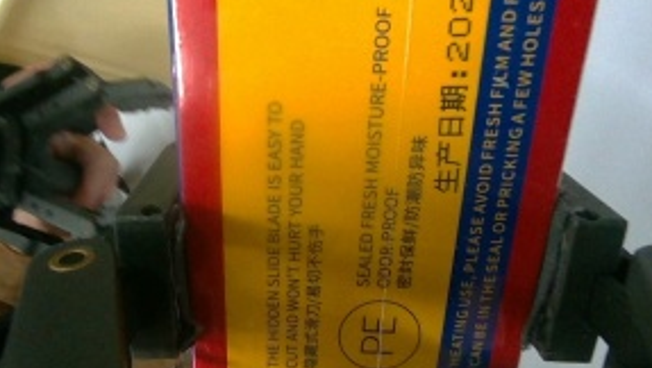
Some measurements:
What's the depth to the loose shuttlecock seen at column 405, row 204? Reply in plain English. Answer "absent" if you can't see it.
absent
